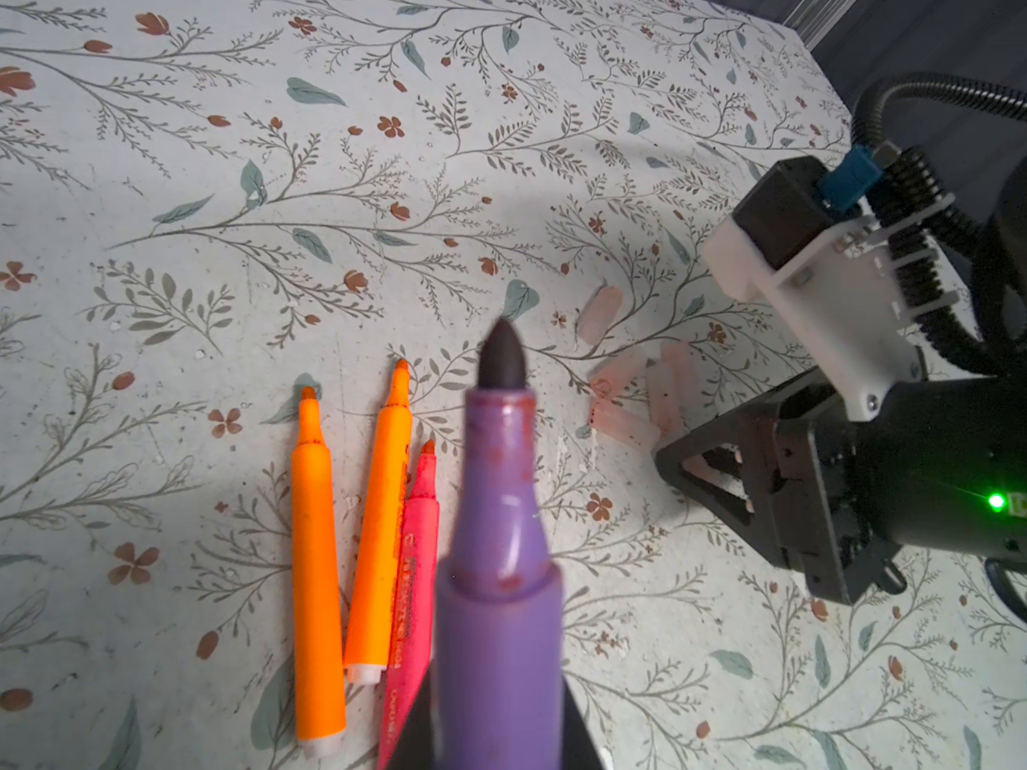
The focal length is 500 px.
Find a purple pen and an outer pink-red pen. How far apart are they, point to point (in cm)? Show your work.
Purple pen: pixel (516, 751), depth ~ 5.1 cm
Outer pink-red pen: pixel (411, 636), depth ~ 17.8 cm
Difference across the image ~ 5.5 cm
Depth difference = 17.8 - 5.1 = 12.7 cm
Total distance = sqrt(difference across the image**2 + depth difference**2) = sqrt(5.5**2 + 12.7**2) = 13.8 cm
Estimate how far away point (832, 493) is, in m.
0.169
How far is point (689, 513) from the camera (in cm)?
26.5
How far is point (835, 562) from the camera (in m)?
0.169
